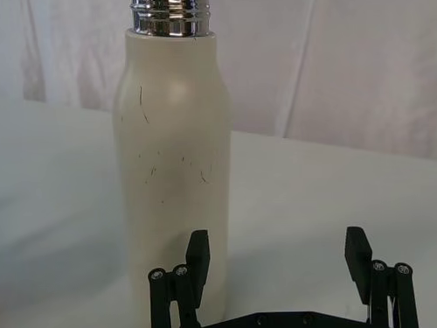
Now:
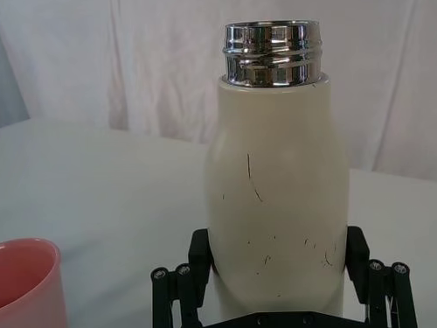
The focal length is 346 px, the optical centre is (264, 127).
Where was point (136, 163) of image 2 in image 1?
[55, 131]
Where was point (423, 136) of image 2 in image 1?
[325, 106]
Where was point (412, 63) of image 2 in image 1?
[315, 42]
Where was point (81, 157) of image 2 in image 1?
out of view
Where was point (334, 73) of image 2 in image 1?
[249, 48]
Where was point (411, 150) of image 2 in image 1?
[315, 119]
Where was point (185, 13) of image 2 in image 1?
out of view
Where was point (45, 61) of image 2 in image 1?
out of view
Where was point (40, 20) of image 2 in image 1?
out of view
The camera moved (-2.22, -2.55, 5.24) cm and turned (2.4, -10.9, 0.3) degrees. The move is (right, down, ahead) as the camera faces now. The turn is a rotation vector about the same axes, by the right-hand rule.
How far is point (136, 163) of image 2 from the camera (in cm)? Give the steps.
Match in image 1: (55, 131)
Lens distortion: small
Without the rotation = (55, 131) rotated by (-2.4, 10.9, -0.3) degrees = (136, 145)
Parallax in y = 145 - 163 = -18 px
Pixels from centre = 145 - 127 = 18 px
Depth = (focal length * move down - pixels from centre * move ahead) / parallax = (346 * (-2.55) - 18 * 5.24) / (-18) = (-882.3 - 94.32) / (-18) = -976.62 / (-18) = 54.3 cm
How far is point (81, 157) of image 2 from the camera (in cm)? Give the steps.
Match in image 1: out of view, so can't triangulate
Depth ~ 57.0 cm
